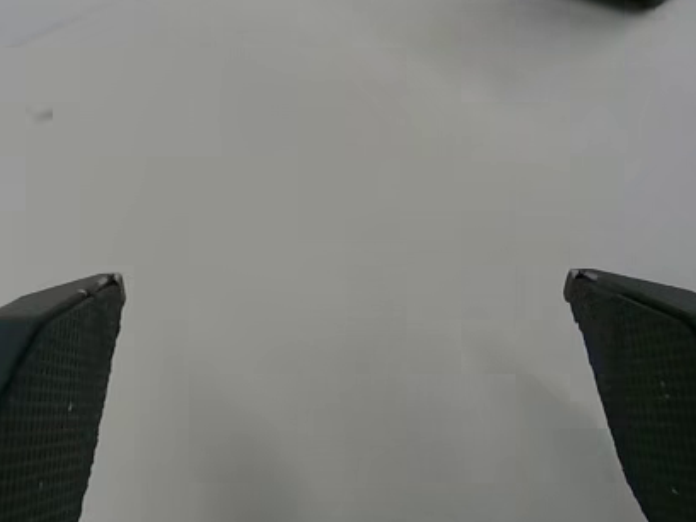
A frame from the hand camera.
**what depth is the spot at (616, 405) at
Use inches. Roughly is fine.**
4 inches.

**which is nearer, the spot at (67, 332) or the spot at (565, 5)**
The spot at (67, 332).

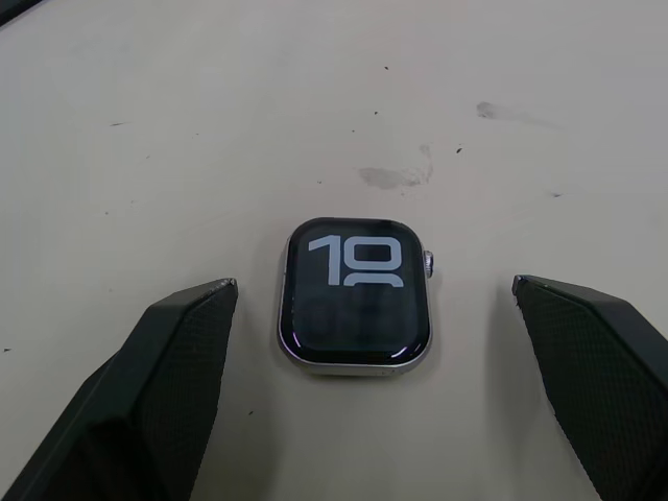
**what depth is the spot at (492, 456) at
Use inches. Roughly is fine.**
3 inches.

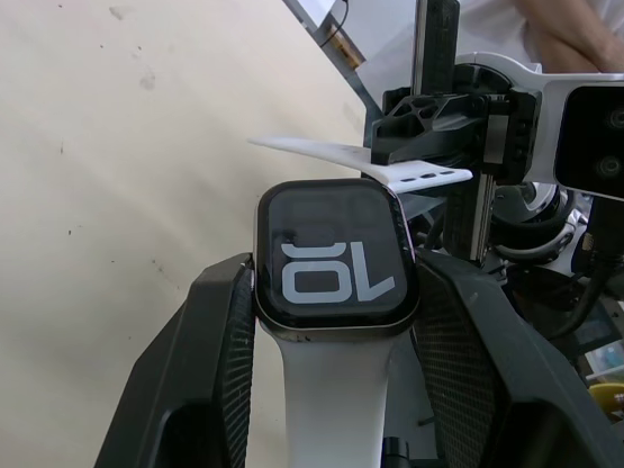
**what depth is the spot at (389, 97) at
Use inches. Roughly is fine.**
7 inches.

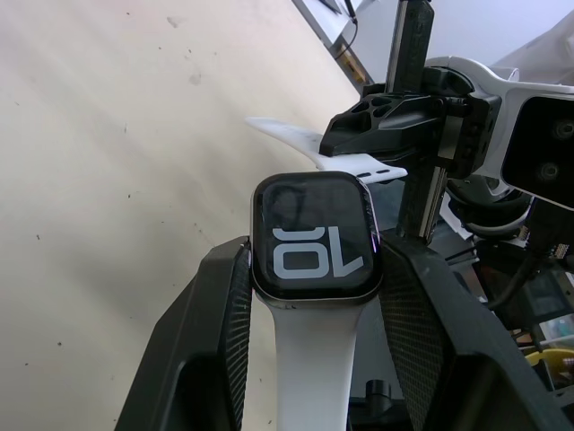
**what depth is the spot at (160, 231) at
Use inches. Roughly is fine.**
7 inches.

